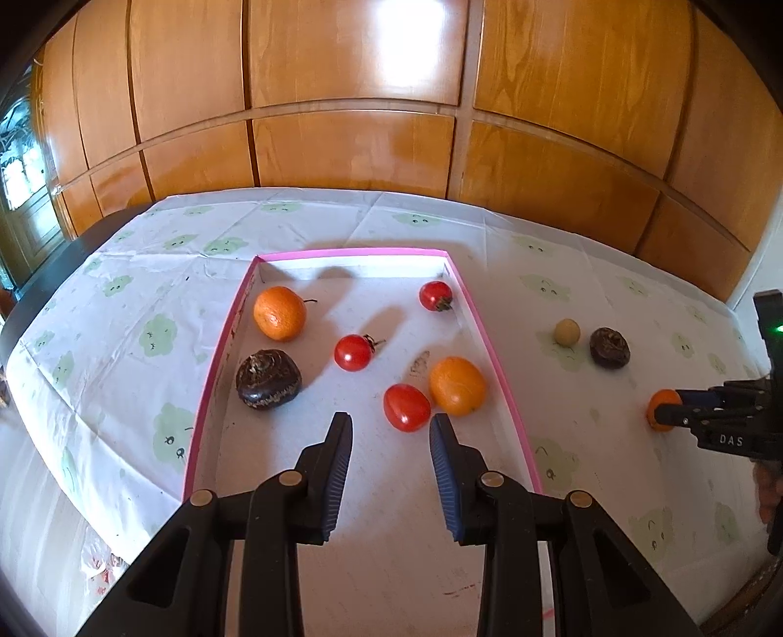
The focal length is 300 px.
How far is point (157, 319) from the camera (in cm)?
24.6
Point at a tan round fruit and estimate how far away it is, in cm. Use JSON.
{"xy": [566, 330], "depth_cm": 24.1}
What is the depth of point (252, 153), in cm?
45.6
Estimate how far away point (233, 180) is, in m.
0.50
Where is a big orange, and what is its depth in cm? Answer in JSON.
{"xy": [458, 385], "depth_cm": 17.7}
